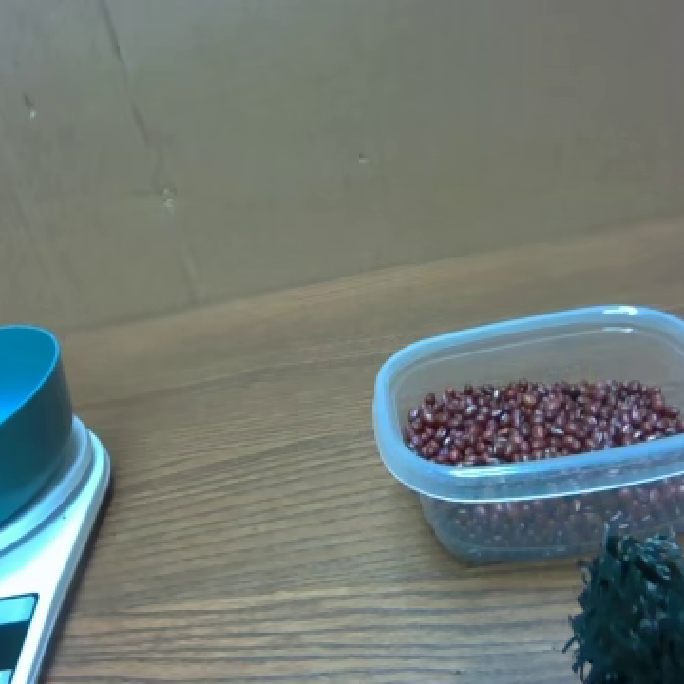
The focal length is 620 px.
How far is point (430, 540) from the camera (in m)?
0.315
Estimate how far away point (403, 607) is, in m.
0.286
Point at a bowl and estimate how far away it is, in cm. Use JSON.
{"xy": [536, 510], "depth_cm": 25.8}
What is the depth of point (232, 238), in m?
0.615
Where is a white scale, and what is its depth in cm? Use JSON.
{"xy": [38, 542], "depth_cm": 34.5}
